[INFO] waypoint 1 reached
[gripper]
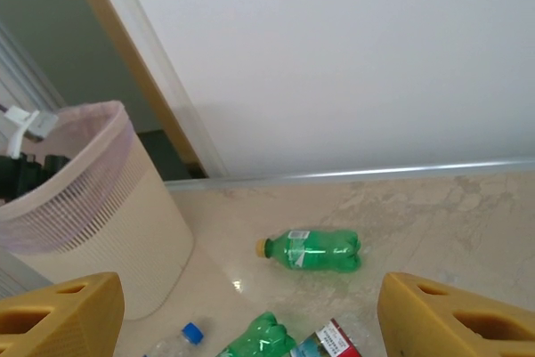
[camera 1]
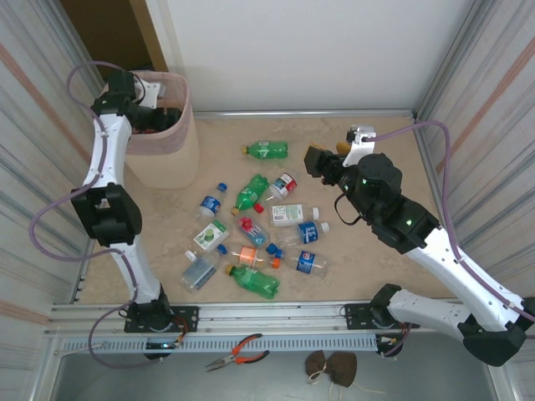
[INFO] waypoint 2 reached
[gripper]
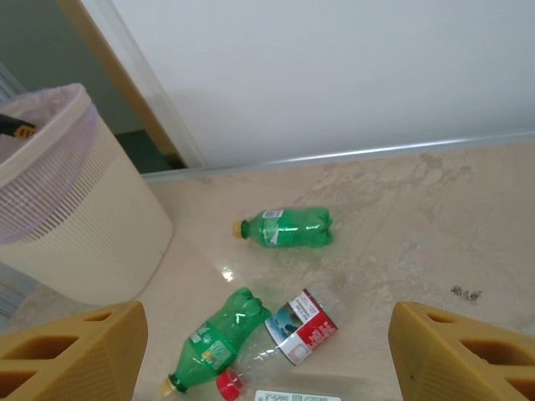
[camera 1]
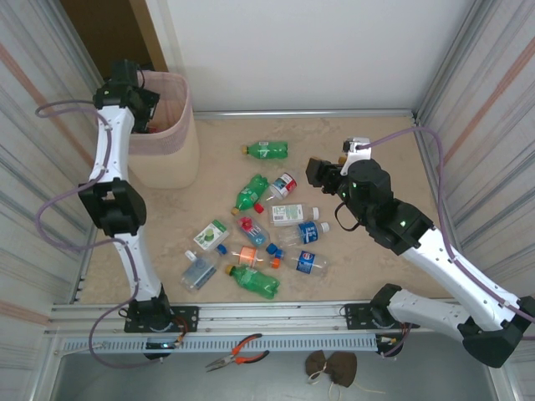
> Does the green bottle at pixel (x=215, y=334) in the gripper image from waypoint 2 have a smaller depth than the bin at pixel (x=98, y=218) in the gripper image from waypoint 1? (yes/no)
yes
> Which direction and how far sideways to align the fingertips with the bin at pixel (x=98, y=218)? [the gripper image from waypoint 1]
left by 8.3 inches
